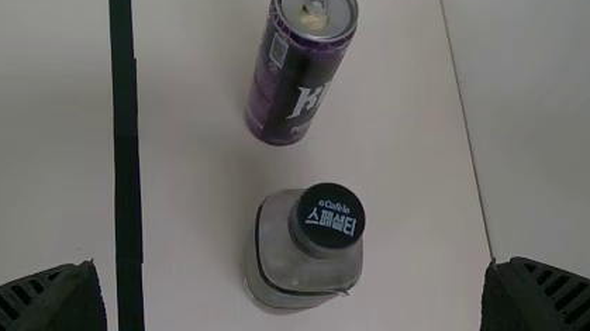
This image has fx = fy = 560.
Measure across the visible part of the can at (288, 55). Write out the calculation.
True size ~ 5.6 cm
Edges: (259, 48), (337, 67)
Size in pixels = sqrt((337 - 259)**2 + (67 - 48)**2) = 80 px
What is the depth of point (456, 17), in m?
0.546
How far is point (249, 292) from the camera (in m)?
0.440
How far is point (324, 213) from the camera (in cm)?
29.7
